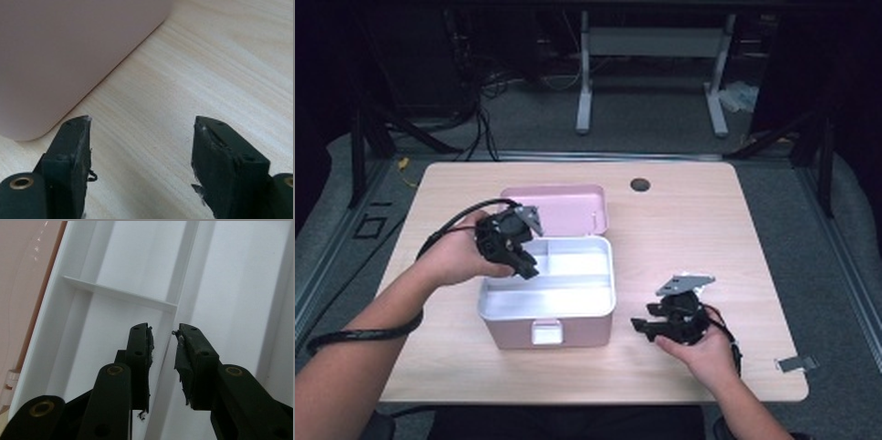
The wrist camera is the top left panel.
distance from camera to point (x=230, y=99)?
1. 16.1 cm
2. 29.1 cm
Answer: 1.
Not the pixel distance, the real one: how far is point (x=115, y=64) from the wooden table seen at (x=240, y=46)?
1. 13.9 cm
2. 7.9 cm
3. 4.5 cm
Answer: 2.
What distance is the wooden table seen at (x=240, y=46) from the camera at?
1. 12.6 cm
2. 17.9 cm
Answer: 2.
Between point (x=45, y=116) and point (x=89, y=218), what's the distance?
1. 5.8 cm
2. 3.5 cm
Answer: 1.
Which is further into the scene, point (x=108, y=145) or point (x=146, y=69)?
1. point (x=108, y=145)
2. point (x=146, y=69)
Answer: 2.
Now determine: point (x=279, y=32) or point (x=45, y=116), which is farther from the camera?
1. point (x=279, y=32)
2. point (x=45, y=116)
Answer: 1.
